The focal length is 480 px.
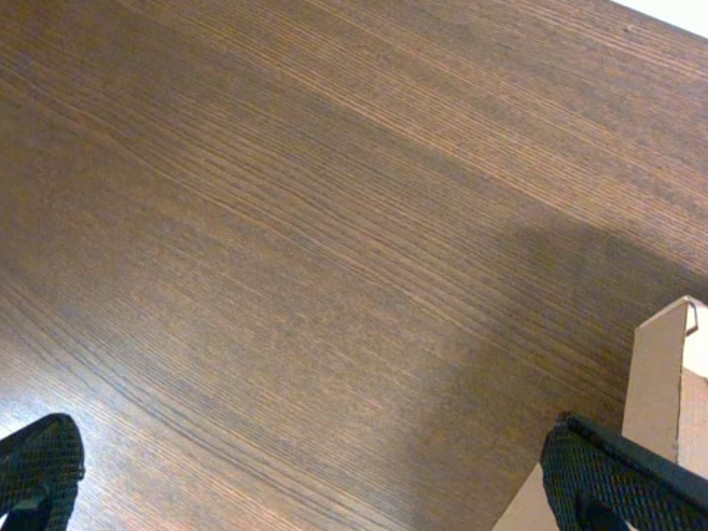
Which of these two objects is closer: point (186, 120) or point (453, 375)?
point (453, 375)

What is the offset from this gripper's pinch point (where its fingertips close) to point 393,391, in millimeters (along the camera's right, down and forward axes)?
(34, 55, 245)

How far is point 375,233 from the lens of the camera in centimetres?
34.9

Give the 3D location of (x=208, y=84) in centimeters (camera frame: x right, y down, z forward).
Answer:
(-11.3, -14.0, 36.4)

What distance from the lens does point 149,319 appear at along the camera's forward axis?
0.352 m

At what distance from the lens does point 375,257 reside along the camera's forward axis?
34.7 centimetres

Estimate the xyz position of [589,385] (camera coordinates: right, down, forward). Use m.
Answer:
(0.159, 0.081, 0.333)

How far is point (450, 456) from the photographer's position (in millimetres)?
334

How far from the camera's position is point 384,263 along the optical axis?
34.7cm

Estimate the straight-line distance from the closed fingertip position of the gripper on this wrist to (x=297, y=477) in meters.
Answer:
0.272

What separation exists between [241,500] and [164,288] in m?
0.165

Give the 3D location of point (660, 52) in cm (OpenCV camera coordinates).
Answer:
(21.3, -14.9, 34.8)

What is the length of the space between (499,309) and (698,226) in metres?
0.144

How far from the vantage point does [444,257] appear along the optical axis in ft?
1.132

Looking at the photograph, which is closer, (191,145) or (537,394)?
(537,394)

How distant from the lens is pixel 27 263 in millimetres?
361

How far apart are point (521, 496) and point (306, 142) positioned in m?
0.285

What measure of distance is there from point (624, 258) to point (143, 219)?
1.144 feet

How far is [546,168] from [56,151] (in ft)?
1.230

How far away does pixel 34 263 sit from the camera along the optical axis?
0.361 meters

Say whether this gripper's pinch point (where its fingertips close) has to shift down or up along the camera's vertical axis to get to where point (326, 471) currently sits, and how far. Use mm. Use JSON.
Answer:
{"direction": "down", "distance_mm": 112}

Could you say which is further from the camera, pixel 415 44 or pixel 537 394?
pixel 415 44

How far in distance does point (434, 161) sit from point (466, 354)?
13.9 centimetres

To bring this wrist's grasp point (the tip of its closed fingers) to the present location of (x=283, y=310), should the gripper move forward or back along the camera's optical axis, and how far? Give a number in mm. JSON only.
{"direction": "forward", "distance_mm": 253}

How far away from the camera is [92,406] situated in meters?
0.350
